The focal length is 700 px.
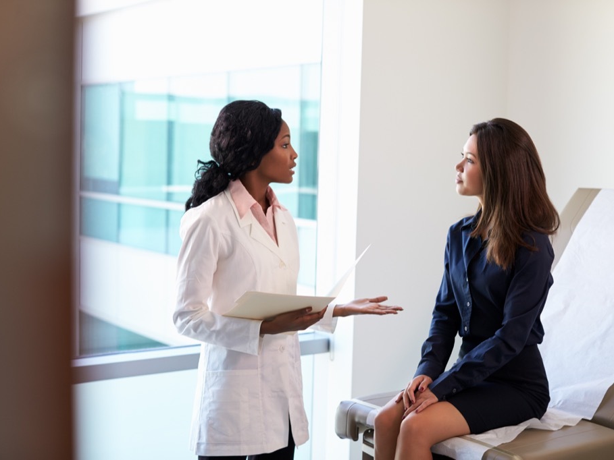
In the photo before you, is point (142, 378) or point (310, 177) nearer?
point (142, 378)

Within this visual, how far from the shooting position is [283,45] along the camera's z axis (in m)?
2.95

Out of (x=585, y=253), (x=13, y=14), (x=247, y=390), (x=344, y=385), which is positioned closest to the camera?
(x=13, y=14)

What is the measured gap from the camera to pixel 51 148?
28 cm

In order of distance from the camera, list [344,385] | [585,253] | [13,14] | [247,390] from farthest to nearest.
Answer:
[344,385] → [585,253] → [247,390] → [13,14]

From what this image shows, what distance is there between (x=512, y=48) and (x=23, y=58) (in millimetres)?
3400

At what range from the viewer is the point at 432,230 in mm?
3161

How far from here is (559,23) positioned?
3162mm

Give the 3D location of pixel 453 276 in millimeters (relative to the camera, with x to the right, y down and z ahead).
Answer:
(432, 138, 2056)

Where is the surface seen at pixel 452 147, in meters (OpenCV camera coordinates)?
(0.67, -0.38, 3.19)

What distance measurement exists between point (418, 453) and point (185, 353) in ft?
3.80

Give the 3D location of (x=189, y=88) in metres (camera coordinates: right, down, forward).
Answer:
(-0.45, -0.54, 2.71)

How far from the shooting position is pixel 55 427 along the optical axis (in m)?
0.29

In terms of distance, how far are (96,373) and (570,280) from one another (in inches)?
66.9

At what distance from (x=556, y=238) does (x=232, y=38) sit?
4.91 ft

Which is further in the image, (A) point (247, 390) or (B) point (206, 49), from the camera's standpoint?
(B) point (206, 49)

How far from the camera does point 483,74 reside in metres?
3.29

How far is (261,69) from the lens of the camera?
114 inches

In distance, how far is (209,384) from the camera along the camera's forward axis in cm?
169

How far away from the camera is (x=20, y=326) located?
0.28 metres

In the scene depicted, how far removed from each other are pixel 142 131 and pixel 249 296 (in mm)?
1278

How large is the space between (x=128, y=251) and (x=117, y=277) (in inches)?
3.9

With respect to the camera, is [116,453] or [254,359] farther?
[116,453]
